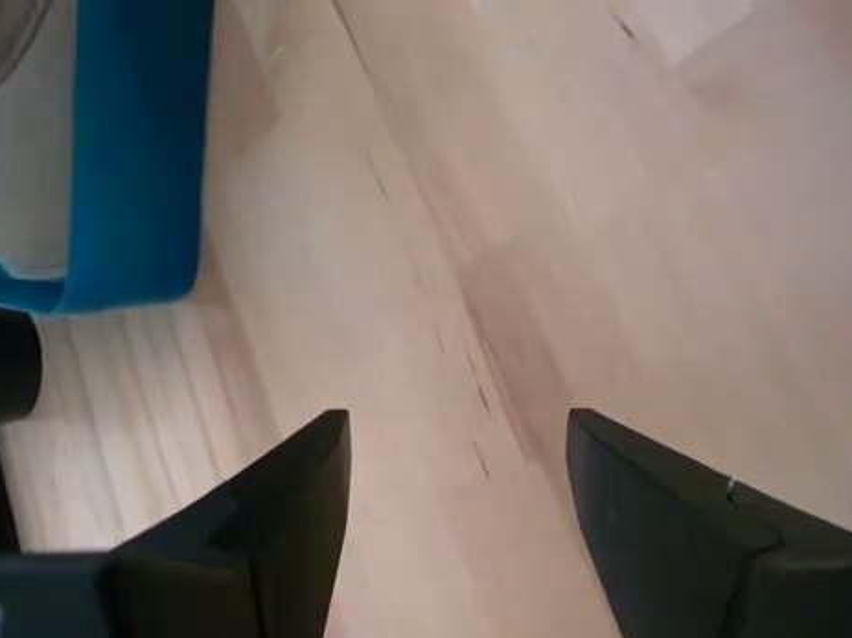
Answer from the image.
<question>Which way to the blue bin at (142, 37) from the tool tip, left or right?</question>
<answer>From what I can see, left.</answer>
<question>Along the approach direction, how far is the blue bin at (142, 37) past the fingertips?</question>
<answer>That'd be 19.7 centimetres.</answer>
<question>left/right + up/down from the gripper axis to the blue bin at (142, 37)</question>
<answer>The gripper should go 13.0 centimetres to the left and 9.1 centimetres up.</answer>
